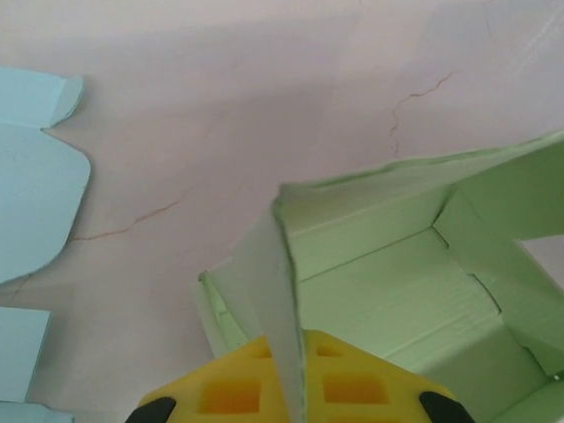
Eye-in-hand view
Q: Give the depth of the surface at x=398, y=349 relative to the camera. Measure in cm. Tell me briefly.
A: About 20.2 cm from the camera.
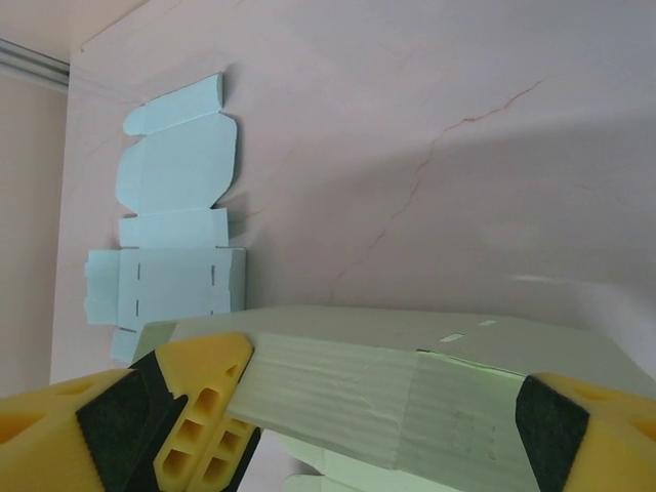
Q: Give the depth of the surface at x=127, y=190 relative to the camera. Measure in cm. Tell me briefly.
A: About 49.3 cm from the camera.
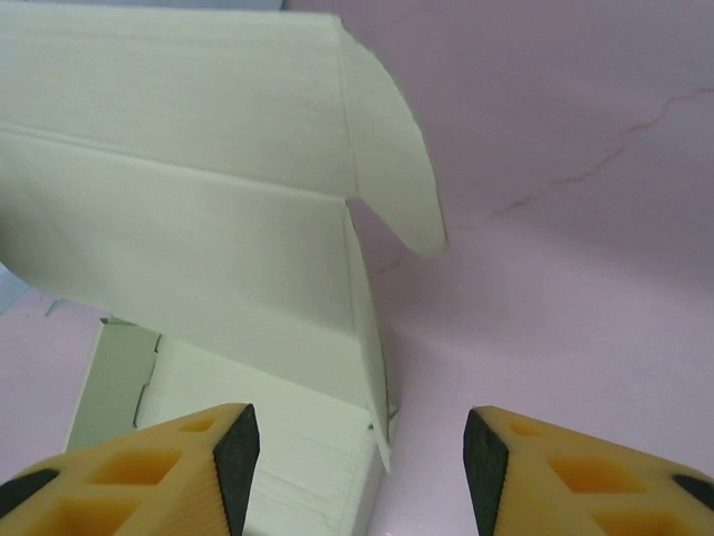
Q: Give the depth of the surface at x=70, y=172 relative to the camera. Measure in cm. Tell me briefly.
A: About 14.0 cm from the camera.
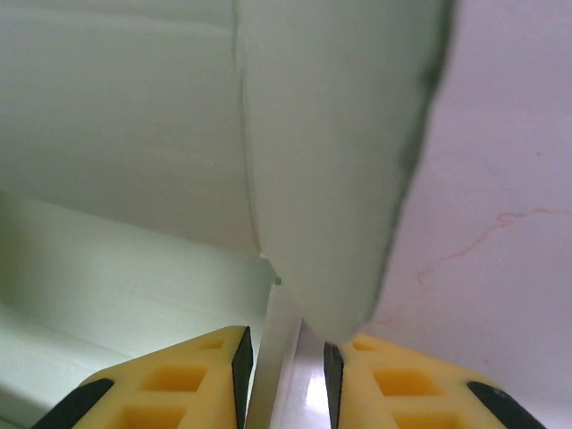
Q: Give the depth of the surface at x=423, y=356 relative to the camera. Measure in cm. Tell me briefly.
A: About 7.2 cm from the camera.
